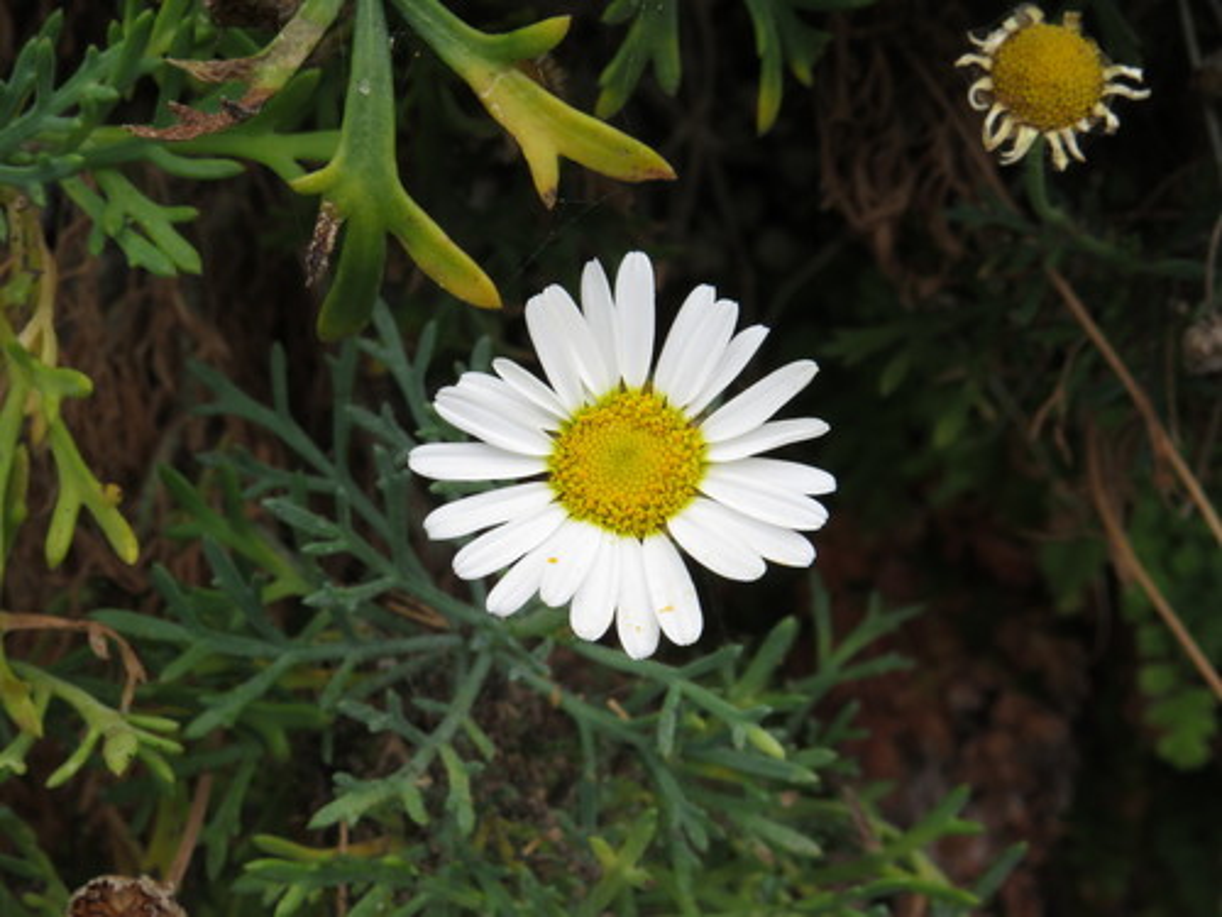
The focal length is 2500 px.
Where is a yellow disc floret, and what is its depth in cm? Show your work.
Location: (626, 463)
Opposite edges: (548, 482), (705, 446)
Apparent span = √((705 − 548)² + (482 − 446)²) = 161 px
Real span ≈ 1.7 cm
Distance = focal length × real span / apparent span = 2500 × 1.7 / 161 = 26.4 cm
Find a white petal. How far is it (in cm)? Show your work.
Location: (634, 319)
Opposite edges: (634, 253), (634, 387)
Apparent span = 387 − 253 = 134 px
Real span ≈ 1.4 cm
Distance = focal length × real span / apparent span = 2500 × 1.4 / 134 = 26.1 cm
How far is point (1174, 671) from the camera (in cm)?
37.6
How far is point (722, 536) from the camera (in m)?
0.252
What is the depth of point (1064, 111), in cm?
27.2
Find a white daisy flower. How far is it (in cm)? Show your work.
Location: (624, 463)
Opposite edges: (428, 517), (824, 424)
Apparent span = √((824 − 428)² + (517 − 424)²) = 407 px
Real span ≈ 4.2 cm
Distance = focal length × real span / apparent span = 2500 × 4.2 / 407 = 25.8 cm
